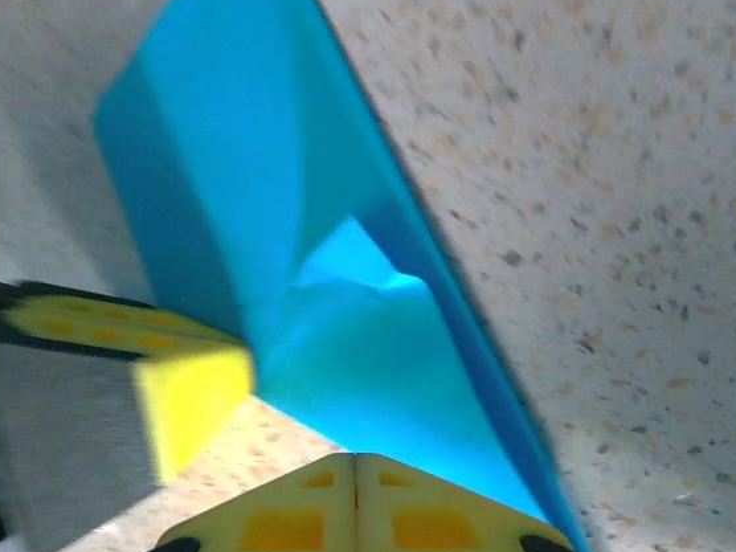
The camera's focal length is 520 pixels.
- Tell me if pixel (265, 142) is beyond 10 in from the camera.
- nope
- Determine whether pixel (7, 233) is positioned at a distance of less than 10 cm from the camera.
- nope
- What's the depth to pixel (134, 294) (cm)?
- Around 18.5 cm.
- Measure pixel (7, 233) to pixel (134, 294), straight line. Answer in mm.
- Just about 93 mm.
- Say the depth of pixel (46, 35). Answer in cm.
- It's 20.7 cm away.
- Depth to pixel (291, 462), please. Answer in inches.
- 6.0 in from the camera.
